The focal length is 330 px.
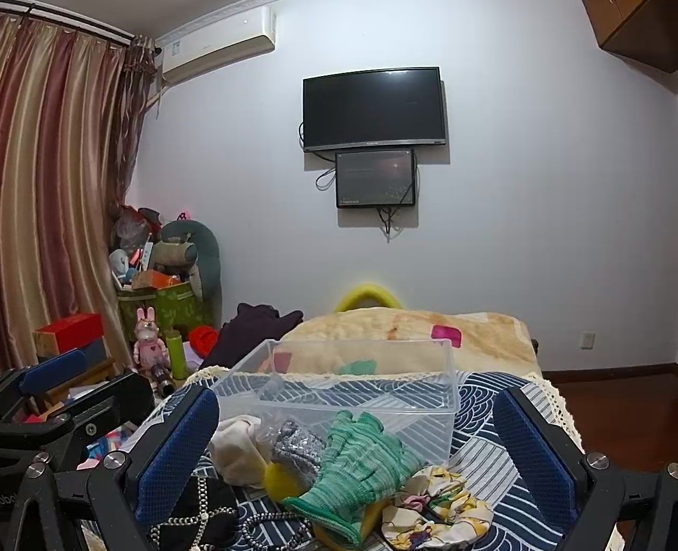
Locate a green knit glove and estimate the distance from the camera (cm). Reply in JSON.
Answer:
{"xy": [363, 460], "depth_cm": 20.3}

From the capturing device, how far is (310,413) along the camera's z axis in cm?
27.4

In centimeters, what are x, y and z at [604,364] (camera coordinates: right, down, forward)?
(158.0, 49.7, 143.2)

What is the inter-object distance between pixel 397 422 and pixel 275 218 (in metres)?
1.650

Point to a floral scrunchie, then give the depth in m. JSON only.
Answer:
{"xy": [435, 516], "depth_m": 0.203}

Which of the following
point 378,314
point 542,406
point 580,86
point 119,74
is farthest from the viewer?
point 119,74

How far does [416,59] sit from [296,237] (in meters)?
1.194

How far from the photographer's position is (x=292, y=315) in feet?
3.587

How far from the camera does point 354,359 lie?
17.15 inches

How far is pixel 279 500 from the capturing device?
22.5cm

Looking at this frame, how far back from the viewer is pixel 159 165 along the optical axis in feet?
6.357

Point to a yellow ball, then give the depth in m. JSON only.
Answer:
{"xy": [278, 482], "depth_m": 0.228}

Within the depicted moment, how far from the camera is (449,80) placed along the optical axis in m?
1.441

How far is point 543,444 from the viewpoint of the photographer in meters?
0.070

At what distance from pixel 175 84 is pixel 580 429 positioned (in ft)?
10.380

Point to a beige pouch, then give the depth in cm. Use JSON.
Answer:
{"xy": [236, 447], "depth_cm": 24.1}

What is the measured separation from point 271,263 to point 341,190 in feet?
1.883

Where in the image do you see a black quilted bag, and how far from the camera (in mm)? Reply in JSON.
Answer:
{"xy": [193, 527], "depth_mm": 189}

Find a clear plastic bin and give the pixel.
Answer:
(353, 389)

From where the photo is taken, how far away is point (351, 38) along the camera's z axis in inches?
59.87

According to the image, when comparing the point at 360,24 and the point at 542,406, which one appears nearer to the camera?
the point at 542,406

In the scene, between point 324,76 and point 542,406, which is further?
point 324,76

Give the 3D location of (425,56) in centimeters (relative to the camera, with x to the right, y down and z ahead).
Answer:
(44.4, -119.7, 144.5)
